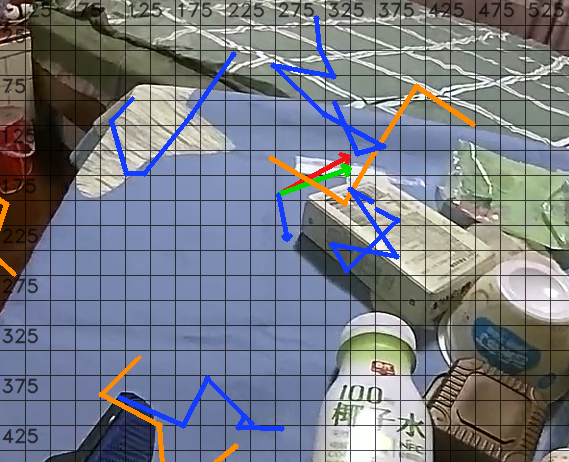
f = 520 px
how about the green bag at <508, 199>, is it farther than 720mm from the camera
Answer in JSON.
{"result": false}
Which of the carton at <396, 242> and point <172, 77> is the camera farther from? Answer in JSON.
{"result": "point <172, 77>"}
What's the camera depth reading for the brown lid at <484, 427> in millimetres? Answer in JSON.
{"result_mm": 219}
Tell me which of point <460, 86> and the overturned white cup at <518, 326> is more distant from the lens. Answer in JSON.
{"result": "point <460, 86>"}
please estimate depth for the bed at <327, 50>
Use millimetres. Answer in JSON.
{"result_mm": 1488}
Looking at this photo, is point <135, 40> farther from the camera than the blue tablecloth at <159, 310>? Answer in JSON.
{"result": true}
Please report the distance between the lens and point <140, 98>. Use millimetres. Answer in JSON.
{"result_mm": 510}
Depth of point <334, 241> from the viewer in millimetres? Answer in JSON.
{"result_mm": 353}
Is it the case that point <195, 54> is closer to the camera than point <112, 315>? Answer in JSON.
{"result": false}
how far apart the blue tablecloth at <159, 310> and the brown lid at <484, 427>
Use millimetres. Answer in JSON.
{"result_mm": 195}
